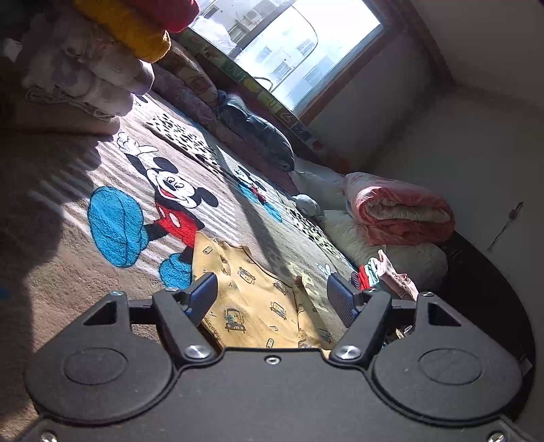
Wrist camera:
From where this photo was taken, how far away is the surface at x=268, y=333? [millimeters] Somewhere near 281 millimeters.
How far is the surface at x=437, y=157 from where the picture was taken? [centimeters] It's roughly 165.3 centimeters from the lens.
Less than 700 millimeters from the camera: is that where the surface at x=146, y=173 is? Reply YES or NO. YES
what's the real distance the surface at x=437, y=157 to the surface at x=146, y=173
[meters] Roughly 2.008 meters.
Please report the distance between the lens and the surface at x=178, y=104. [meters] Roughly 1.070 meters from the viewpoint.
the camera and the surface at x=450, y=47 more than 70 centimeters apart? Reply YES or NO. YES
